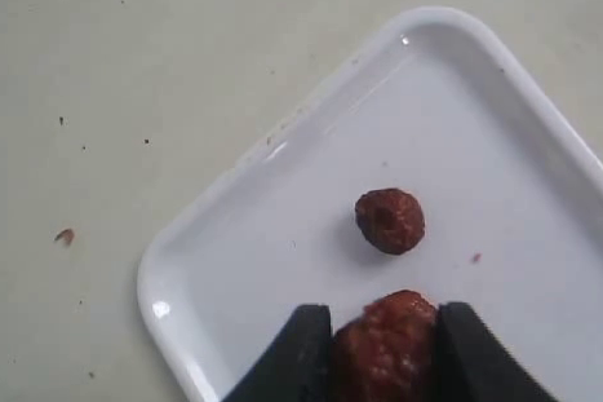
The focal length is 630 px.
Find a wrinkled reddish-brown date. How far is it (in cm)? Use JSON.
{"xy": [381, 353], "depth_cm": 10.5}
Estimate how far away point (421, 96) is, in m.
0.25
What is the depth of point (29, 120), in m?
0.33
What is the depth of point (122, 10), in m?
0.30
